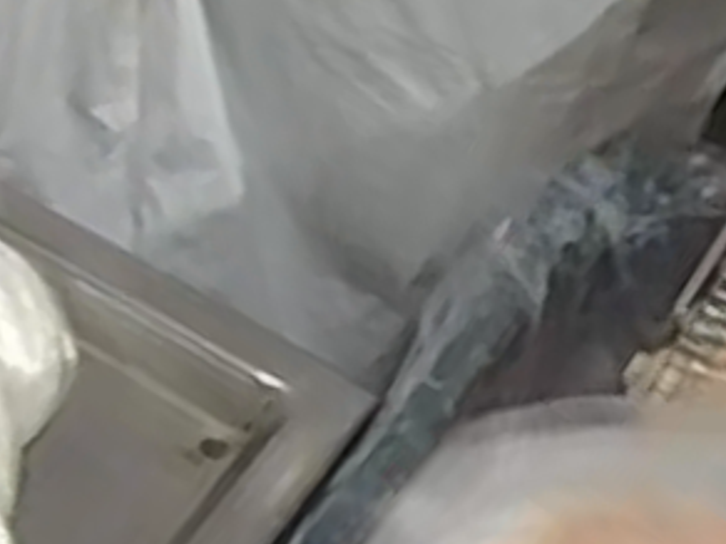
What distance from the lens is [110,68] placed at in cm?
78.3

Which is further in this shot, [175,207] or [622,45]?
[175,207]

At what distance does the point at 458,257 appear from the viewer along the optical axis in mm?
784

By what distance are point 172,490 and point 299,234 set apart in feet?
0.608

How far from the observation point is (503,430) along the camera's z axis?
441mm

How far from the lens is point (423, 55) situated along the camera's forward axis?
71.6 centimetres

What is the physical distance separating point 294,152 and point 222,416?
0.142 meters

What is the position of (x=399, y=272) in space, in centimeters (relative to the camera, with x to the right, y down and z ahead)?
(1.6, 0.0, 80.3)

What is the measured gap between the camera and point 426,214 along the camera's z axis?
77.9 centimetres

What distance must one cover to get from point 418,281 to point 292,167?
0.268 ft

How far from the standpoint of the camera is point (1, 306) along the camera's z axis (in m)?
0.692

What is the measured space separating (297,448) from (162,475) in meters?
0.059

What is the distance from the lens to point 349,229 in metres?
0.799

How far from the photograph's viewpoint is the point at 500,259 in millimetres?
718

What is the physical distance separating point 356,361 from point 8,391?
234 millimetres

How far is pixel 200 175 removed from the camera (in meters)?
0.785

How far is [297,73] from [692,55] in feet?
0.564

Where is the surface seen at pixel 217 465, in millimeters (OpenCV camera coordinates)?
(-58, 77, 674)

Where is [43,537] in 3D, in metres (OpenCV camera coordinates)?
(-0.122, 0.102, 0.640)
